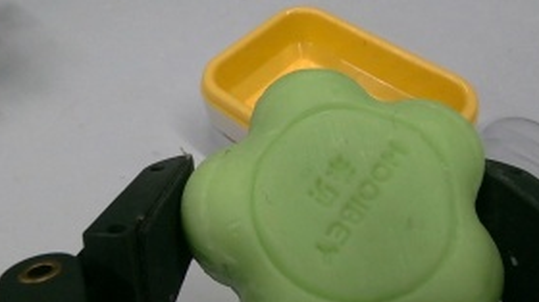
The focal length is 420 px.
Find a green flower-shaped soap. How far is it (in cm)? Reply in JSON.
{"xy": [345, 235], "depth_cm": 7.0}
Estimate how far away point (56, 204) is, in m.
0.217
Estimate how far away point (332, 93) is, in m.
0.078
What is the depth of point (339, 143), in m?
0.072
